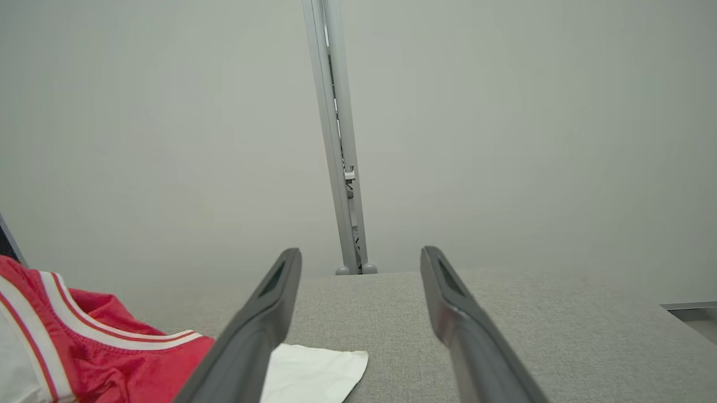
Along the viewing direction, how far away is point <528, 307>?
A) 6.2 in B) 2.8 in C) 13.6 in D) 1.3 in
C
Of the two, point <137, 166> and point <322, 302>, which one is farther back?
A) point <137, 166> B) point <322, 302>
A
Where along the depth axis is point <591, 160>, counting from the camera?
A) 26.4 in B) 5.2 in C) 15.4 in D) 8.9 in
A
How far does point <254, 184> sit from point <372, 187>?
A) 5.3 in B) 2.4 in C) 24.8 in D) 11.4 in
D
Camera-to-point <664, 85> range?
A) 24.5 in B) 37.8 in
A
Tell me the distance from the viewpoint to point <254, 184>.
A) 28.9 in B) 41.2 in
A
